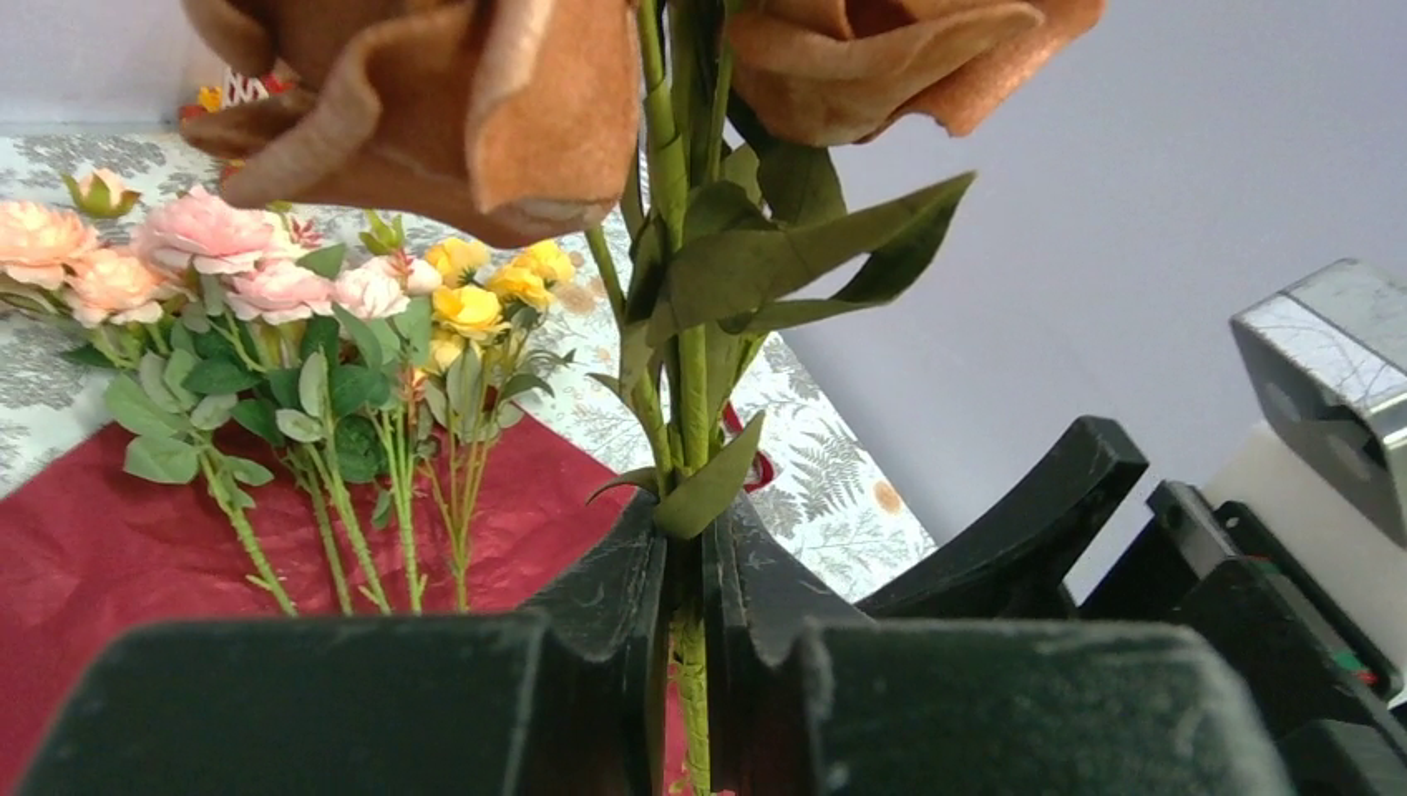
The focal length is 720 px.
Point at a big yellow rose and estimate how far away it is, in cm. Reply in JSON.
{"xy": [467, 305], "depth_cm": 54.4}
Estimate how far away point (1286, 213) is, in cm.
56.8
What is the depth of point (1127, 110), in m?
0.61
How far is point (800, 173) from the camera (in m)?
0.10
